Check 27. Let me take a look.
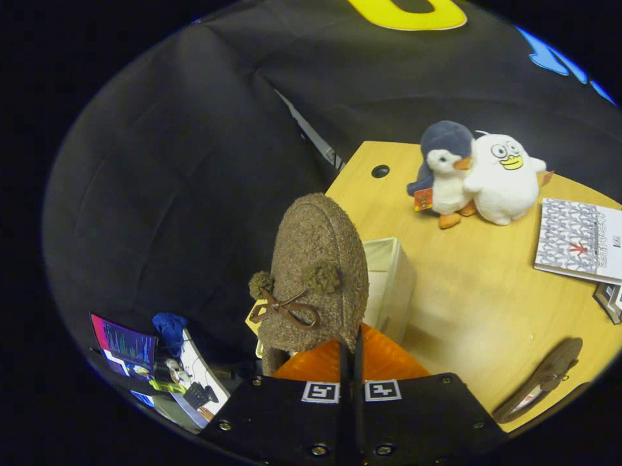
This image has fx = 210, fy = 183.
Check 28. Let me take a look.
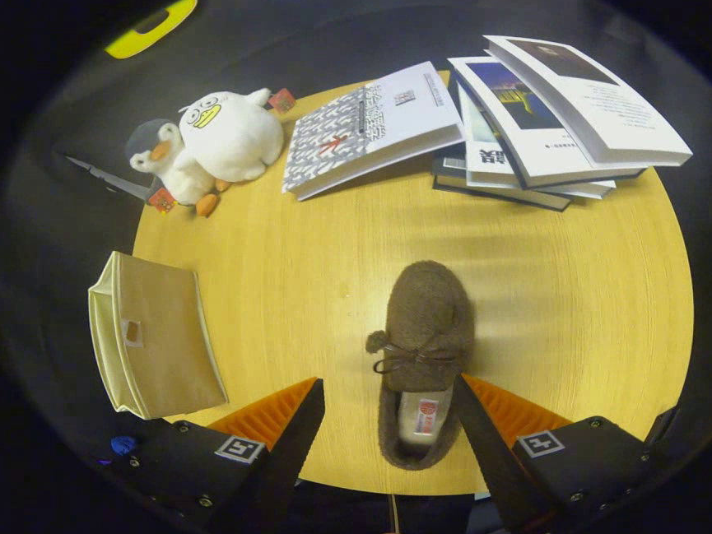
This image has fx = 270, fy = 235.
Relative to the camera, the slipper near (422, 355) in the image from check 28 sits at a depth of 21.5 cm.
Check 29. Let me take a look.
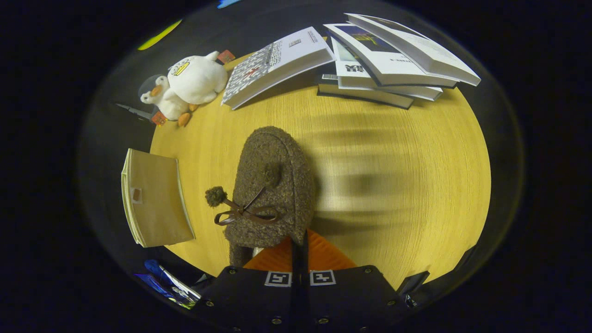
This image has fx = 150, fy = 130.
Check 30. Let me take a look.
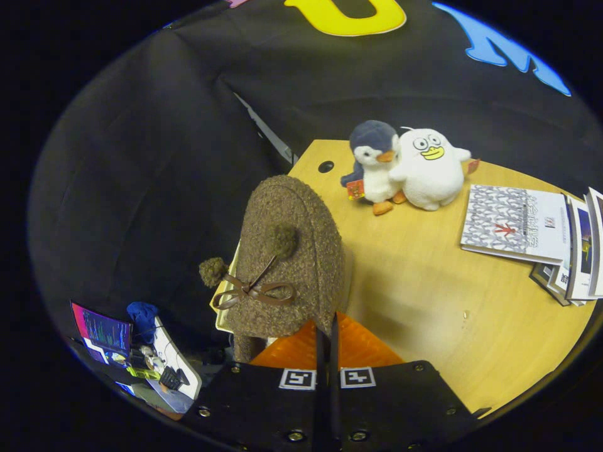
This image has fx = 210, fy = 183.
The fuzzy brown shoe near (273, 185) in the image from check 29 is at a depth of 13.5 cm.
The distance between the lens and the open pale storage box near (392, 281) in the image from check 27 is 25.2 cm.
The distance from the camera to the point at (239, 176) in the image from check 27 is 82.2 cm.
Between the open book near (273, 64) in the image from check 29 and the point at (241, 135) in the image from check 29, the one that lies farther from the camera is the point at (241, 135) in the image from check 29.
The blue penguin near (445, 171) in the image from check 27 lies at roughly 29.0 cm from the camera.
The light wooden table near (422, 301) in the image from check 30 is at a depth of 33.2 cm.
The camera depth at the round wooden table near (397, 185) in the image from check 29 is 19.6 cm.
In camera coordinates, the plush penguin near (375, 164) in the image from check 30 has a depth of 36.6 cm.
